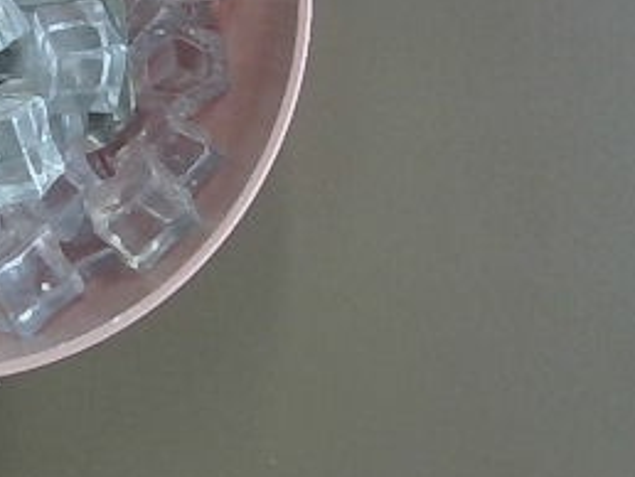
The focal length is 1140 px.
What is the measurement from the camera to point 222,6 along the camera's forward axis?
33.8 cm

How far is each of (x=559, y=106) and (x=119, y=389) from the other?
17.6cm

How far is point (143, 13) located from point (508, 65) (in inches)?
5.29

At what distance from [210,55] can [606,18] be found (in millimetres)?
143

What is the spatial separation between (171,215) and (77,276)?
3.1 centimetres

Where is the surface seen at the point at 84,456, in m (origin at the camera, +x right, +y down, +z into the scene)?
(-0.078, 0.073, 0.384)

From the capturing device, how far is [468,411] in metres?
0.401

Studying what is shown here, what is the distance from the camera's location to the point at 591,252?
1.322ft

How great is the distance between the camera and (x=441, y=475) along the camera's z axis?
0.401 meters

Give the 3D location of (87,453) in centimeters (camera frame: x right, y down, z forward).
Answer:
(-7.7, 7.3, 38.4)

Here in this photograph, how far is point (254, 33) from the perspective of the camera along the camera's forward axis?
0.325 meters

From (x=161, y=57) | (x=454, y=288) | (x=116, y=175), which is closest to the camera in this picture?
(x=116, y=175)

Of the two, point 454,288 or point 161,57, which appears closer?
point 161,57

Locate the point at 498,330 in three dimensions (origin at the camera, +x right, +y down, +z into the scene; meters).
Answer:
(0.060, 0.030, 0.401)

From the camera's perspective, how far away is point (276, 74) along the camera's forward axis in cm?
30.0

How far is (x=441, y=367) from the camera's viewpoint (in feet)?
1.309

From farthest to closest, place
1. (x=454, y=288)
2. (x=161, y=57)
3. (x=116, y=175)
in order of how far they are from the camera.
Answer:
(x=454, y=288) → (x=161, y=57) → (x=116, y=175)

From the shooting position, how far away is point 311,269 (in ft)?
1.280

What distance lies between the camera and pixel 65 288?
307 mm

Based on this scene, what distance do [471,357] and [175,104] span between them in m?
0.137
